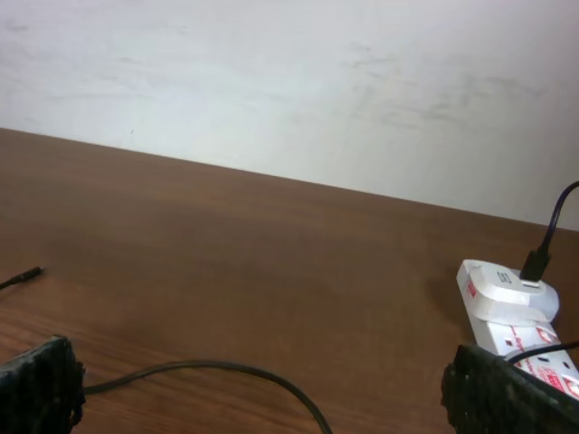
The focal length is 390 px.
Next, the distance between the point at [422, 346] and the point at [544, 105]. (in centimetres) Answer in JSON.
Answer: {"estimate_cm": 39.6}
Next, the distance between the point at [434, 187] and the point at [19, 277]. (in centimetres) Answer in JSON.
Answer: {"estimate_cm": 55.0}
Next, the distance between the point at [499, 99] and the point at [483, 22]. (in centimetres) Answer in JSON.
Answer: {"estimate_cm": 10.4}
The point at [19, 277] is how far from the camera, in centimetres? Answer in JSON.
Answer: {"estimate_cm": 34.3}
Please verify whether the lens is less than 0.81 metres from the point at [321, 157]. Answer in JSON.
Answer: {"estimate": true}
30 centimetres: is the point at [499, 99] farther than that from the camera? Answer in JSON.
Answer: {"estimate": true}
